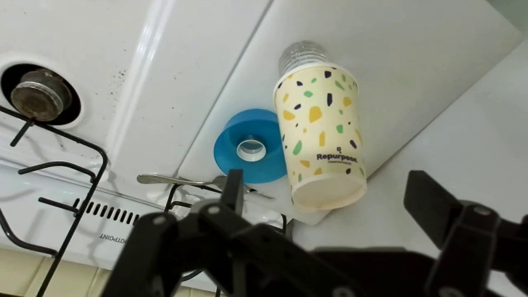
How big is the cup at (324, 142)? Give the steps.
Actual size ≈ 13.3 cm
Edges: (310, 63), (337, 207)
Size in pixels = √((337 − 310)² + (207 − 63)²) = 147 px
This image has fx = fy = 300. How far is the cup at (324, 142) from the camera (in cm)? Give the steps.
Depth = focal length × actual size / size in pixels = 300 × 13.3 / 147 = 27.1 cm
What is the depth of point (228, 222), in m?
0.11
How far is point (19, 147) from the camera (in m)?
0.48
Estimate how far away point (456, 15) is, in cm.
37.5
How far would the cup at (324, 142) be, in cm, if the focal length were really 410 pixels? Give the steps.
Depth = focal length × actual size / size in pixels = 410 × 13.3 / 147 = 37.1 cm
